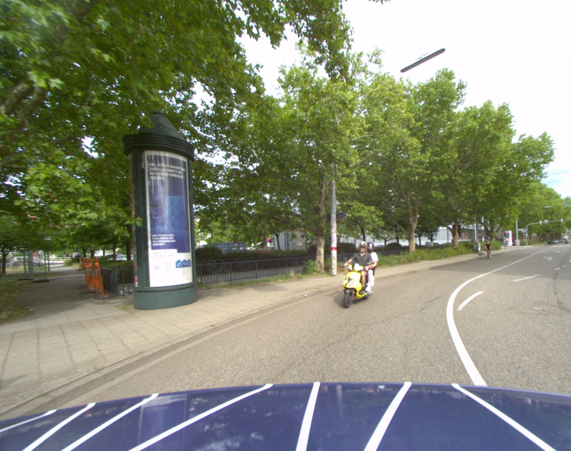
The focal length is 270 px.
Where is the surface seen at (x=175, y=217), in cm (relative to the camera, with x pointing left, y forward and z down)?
(275, 738, -17)

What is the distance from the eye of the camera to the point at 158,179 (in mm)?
7227

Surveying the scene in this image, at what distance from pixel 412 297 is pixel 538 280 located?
6608 mm

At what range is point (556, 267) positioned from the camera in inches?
545

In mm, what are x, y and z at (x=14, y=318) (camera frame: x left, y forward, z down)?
(6549, 7341, 2333)

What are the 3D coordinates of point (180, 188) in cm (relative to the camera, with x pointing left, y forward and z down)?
(267, 761, -93)

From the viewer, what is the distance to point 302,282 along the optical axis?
466 inches

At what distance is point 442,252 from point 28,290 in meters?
29.4

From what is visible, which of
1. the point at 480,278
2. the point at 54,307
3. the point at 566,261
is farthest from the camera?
the point at 566,261

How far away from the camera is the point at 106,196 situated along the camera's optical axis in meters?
8.47

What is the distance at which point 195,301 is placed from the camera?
7586 millimetres

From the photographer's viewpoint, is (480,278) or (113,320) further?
(480,278)

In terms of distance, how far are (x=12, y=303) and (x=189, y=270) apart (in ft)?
26.1

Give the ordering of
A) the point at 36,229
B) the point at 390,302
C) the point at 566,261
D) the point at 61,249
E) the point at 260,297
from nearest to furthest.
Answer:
the point at 390,302
the point at 260,297
the point at 566,261
the point at 36,229
the point at 61,249

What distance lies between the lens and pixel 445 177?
17.3m

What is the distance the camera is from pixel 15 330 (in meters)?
6.47

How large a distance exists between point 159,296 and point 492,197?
3631cm

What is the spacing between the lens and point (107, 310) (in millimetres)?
8210

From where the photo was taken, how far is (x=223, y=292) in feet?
33.4

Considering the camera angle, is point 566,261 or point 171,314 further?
point 566,261

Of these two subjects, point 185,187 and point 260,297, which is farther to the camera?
point 260,297

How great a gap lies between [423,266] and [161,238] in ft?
54.7

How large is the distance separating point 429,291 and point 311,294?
433cm
